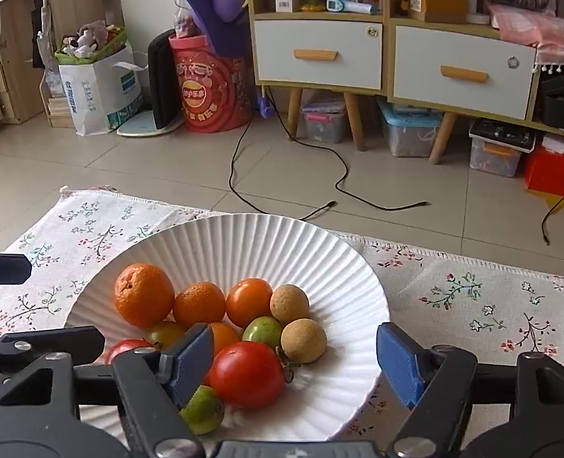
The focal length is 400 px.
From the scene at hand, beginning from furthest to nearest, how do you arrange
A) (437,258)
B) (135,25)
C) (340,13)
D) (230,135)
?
(135,25), (230,135), (340,13), (437,258)

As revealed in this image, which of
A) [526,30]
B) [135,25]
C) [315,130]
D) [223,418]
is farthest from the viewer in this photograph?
[135,25]

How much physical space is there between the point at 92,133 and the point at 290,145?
84.2 cm

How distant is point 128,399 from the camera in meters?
0.07

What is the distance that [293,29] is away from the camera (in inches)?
38.46

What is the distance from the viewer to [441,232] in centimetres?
85.6

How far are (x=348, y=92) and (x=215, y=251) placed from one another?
0.86 metres

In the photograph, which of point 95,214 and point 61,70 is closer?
point 95,214

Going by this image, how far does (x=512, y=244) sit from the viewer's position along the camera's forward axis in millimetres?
799

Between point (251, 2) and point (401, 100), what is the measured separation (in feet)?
1.60

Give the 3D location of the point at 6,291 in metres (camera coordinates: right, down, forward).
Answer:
(-0.269, 0.059, 0.325)

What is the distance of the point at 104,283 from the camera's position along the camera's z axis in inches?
10.67

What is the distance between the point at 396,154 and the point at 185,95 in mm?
718

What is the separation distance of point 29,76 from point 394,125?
1.83 m

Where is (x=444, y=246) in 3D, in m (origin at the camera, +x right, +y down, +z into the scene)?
(0.346, 0.038, 0.819)

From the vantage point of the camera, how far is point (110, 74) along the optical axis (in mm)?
1343

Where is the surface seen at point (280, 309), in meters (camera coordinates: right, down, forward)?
(-0.001, 0.049, 0.244)

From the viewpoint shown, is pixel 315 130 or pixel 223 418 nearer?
pixel 223 418

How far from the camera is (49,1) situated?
121.4 cm

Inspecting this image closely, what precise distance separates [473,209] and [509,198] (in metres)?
0.13

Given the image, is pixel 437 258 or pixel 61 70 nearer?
pixel 437 258

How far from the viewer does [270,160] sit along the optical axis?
115.5 centimetres

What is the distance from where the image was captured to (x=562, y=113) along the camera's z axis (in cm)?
79.0
